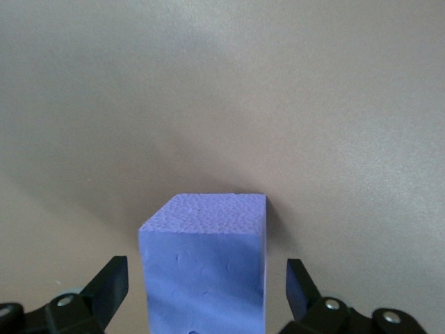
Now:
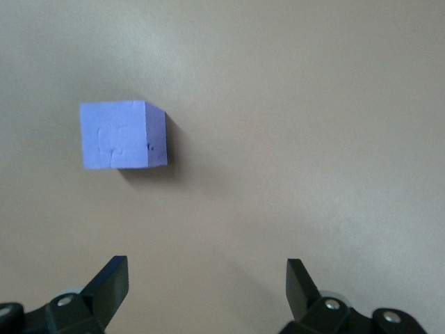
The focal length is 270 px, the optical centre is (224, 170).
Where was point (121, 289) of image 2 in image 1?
on the gripper
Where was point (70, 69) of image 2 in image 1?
out of view
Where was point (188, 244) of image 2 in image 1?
[367, 31]
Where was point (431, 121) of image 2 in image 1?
out of view
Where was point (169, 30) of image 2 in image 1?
out of view
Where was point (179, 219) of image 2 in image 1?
out of view
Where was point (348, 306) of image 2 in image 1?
on the gripper
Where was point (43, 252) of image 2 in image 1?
[80, 64]
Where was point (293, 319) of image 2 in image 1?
on the gripper
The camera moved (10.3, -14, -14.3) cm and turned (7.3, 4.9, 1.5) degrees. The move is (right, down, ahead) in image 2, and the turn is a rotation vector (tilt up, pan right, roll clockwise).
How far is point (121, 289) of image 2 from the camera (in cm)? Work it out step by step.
Match in image 1: it moves with the camera, so can't triangulate
Estimated depth: about 14.2 cm
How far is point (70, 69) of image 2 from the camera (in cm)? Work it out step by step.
Match in image 1: out of view, so can't triangulate
Estimated depth: about 29.7 cm
